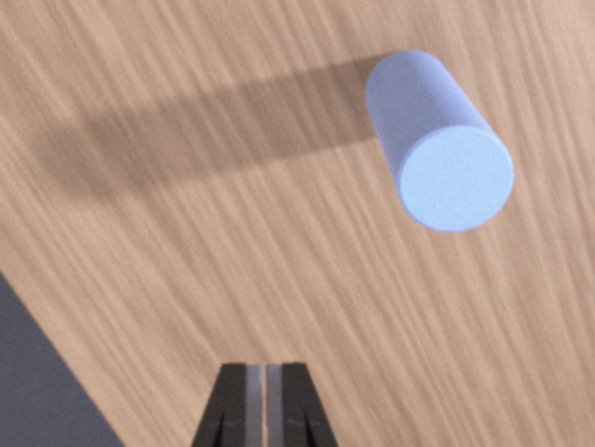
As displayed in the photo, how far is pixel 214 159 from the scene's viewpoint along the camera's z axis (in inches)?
11.51

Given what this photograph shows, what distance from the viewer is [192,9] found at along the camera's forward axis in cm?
26.5

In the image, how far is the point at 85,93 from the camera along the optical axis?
27.8cm

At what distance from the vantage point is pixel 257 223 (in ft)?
1.004

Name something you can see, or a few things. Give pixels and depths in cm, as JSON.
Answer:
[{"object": "cylinder", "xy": [435, 144], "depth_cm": 20.1}]

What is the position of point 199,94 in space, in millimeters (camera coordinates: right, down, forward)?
(-38, -49, 280)

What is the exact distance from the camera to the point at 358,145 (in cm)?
29.1

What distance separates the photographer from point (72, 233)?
0.306 meters

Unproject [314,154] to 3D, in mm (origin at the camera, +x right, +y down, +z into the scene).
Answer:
(7, -27, 292)

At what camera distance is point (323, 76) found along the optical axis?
0.911 feet

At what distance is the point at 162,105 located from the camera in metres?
0.281
